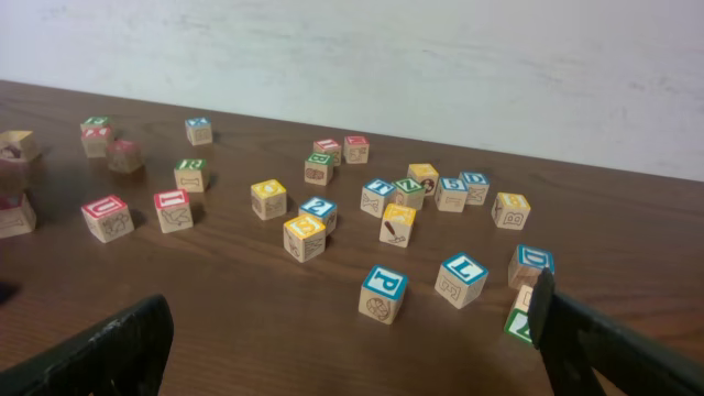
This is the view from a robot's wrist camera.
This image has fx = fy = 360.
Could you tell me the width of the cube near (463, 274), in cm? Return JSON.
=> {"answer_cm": 4}
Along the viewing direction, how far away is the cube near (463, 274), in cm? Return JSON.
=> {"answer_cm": 30}
